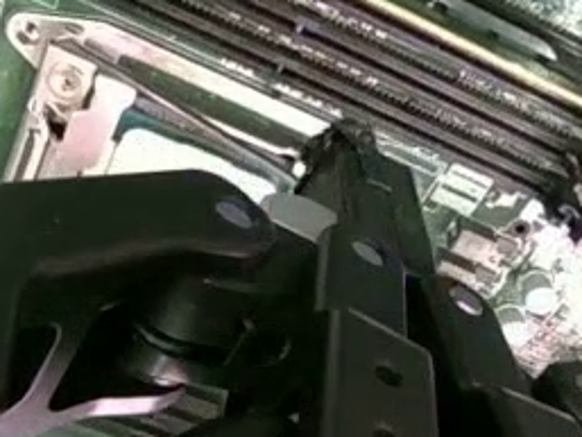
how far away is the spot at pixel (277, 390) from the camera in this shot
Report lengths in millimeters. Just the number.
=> 104
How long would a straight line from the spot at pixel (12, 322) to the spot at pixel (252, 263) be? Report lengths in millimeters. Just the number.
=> 37
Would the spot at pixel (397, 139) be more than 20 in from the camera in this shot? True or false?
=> False
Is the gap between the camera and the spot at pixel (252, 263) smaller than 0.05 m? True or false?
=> False
